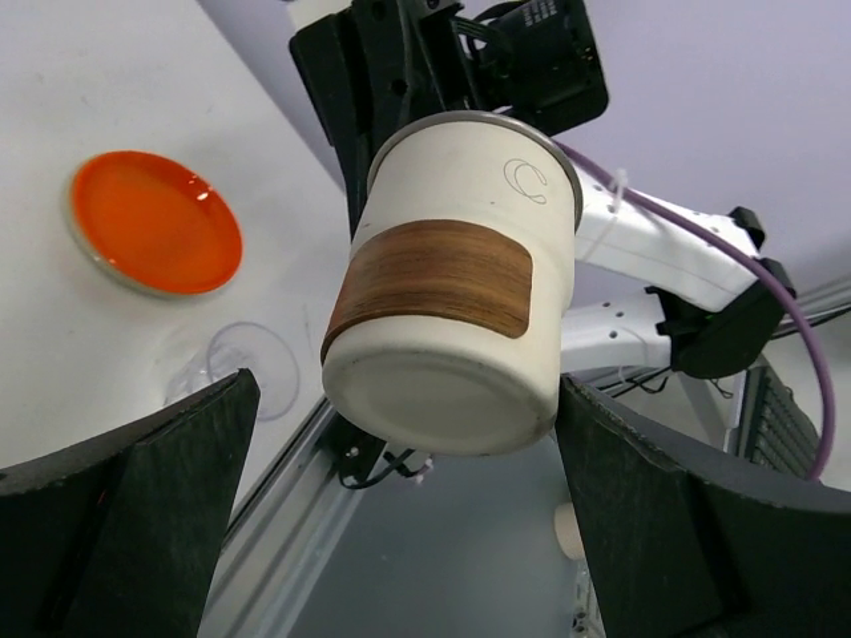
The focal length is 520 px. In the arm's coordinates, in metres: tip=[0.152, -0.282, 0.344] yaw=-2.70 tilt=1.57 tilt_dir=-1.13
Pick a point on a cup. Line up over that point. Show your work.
Cup: pixel (442, 346)
Where the gripper would land: (402, 384)
Error right in the image ~ -0.017 m (measured in the arm's xy plane; from this camera angle, the point appears right of the landing spot)
Error up in the image ~ -0.011 m (measured in the arm's xy plane; from this camera angle, the point appears above the landing spot)
Image right, in the arm's axes = (cos(yaw), sin(yaw)) = (cos(-2.70), sin(-2.70)) = (-0.904, -0.427)
Image up, in the arm's axes = (-sin(yaw), cos(yaw)) = (0.427, -0.904)
Move = error right * image right + error up * image up = -0.017 * (-0.904, -0.427) + (-0.011) * (0.427, -0.904) = (0.011, 0.017) m
Goal = tip + move = (0.152, -0.282) + (0.011, 0.017) = (0.163, -0.265) m
Length of the move = sqrt(0.011**2 + 0.017**2) = 0.02025 m
Lined up before the move (within 0.02 m)? 0.02025 >= 0.02, so no
